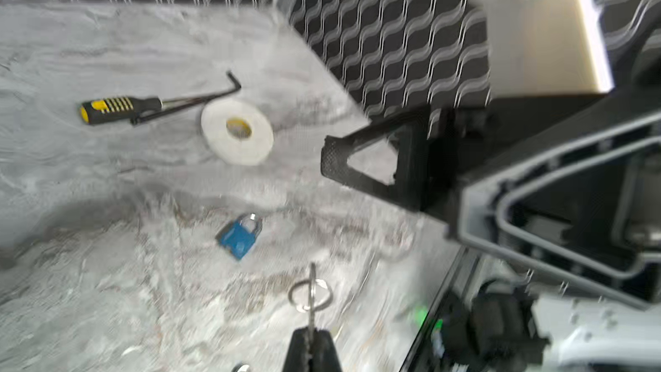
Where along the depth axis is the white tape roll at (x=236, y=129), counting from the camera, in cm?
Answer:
The depth is 46.3 centimeters.
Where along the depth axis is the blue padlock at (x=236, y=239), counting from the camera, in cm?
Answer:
The depth is 36.1 centimeters.
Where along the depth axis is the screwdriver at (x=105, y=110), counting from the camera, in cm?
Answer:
The depth is 34.9 centimeters.
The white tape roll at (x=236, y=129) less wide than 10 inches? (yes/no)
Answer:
yes
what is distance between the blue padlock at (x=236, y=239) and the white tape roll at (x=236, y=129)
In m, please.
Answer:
I'd say 0.183 meters.
